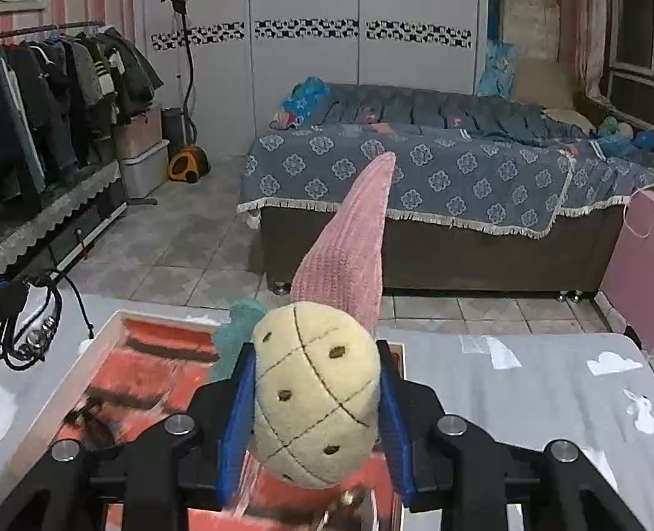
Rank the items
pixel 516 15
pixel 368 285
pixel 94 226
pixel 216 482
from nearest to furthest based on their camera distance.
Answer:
pixel 216 482 < pixel 368 285 < pixel 94 226 < pixel 516 15

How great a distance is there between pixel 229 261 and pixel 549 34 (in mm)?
3363

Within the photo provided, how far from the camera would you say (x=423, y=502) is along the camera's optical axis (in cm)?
6.3

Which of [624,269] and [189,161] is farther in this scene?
[189,161]

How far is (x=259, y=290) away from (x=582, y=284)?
1.59 m

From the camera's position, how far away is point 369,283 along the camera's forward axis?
13.3cm

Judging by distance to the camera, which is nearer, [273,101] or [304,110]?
[304,110]

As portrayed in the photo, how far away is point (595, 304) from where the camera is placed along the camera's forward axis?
164.4 cm

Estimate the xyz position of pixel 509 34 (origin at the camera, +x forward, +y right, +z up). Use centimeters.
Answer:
(269.1, 165.1, 203.9)

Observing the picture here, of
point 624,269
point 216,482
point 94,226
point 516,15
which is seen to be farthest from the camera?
point 516,15

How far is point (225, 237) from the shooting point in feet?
7.17

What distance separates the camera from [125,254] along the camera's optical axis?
6.577 feet

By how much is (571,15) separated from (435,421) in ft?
12.79

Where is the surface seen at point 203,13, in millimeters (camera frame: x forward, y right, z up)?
(2723, -1059, 2210)

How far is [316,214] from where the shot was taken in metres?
1.47

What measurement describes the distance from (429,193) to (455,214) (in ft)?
0.46

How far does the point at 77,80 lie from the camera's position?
1.56m

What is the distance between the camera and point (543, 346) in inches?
15.87

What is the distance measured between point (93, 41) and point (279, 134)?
4.838ft

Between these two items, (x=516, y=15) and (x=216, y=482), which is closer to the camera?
(x=216, y=482)

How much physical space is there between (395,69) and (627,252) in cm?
239.2

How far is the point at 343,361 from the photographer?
0.345 ft

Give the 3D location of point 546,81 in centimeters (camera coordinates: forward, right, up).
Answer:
(274.2, 198.5, 162.9)
